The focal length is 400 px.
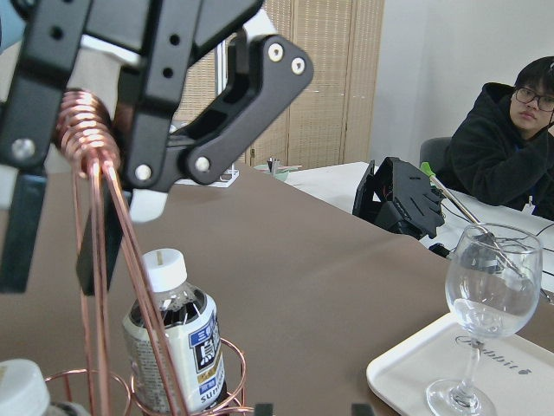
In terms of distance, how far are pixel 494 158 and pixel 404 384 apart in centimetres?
111.9

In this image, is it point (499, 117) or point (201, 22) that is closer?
point (201, 22)

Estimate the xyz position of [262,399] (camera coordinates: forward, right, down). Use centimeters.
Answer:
(42.7, -1.6, 20.5)

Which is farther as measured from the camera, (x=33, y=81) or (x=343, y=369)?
(x=343, y=369)

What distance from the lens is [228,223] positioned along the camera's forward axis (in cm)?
87.0

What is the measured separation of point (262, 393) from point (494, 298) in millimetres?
254

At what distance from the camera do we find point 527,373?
1.534 ft

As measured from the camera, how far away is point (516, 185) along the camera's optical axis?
124.9 centimetres

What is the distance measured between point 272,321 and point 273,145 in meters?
1.691

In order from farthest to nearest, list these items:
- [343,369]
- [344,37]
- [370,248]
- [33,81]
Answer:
[344,37] → [370,248] → [343,369] → [33,81]

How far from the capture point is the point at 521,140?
54.83 inches

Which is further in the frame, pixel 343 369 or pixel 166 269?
pixel 343 369

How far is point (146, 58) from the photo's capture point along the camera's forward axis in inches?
4.27

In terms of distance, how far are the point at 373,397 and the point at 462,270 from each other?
178mm

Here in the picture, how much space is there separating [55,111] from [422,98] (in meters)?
3.066

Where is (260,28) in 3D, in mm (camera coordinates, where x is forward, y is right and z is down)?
(131, -6, -58)

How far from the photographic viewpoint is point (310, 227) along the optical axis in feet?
2.825

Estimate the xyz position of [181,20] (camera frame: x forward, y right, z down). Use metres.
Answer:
(0.111, -0.027, -0.052)

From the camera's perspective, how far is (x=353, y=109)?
249.6cm

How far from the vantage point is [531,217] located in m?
1.251

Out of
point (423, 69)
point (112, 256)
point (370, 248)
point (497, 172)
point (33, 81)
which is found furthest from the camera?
point (423, 69)

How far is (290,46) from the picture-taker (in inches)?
5.39

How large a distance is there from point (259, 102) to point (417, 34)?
307.4 cm
